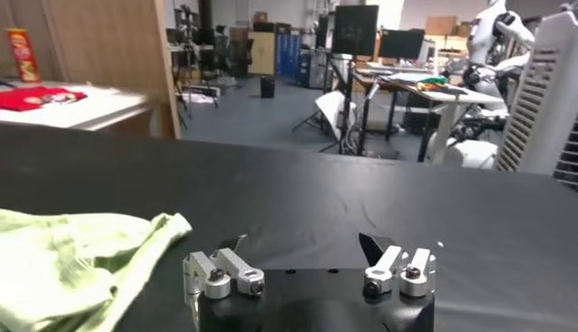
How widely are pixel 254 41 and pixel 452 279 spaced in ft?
24.072

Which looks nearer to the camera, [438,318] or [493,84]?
[438,318]

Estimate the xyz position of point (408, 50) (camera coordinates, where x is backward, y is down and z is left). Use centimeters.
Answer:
(-354.0, -144.6, -141.5)

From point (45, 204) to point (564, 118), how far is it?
4.273 feet

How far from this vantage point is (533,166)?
1.001 m

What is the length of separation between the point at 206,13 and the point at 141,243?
24.815ft

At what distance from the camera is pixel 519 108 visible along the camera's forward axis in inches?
45.82

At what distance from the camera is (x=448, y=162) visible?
2.607 meters

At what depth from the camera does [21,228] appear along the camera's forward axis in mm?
321

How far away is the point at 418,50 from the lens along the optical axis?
353.1 centimetres

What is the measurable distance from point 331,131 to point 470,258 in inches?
124.78

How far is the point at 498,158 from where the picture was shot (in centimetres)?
129.4

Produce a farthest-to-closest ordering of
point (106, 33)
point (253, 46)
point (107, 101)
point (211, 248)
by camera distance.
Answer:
1. point (253, 46)
2. point (106, 33)
3. point (107, 101)
4. point (211, 248)

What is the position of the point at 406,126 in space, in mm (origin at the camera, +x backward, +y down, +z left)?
(-3770, -559, -1478)

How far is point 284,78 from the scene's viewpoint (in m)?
7.215

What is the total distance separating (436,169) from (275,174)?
0.329m

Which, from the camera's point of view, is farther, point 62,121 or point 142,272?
point 62,121

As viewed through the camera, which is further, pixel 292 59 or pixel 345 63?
pixel 292 59

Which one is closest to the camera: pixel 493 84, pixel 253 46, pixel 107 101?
pixel 107 101

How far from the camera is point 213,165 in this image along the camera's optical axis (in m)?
0.565

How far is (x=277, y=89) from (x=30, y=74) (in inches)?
191.50

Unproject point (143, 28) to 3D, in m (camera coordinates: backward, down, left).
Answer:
(-1.380, -0.667, 0.691)

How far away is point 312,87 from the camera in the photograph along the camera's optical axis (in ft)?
20.433
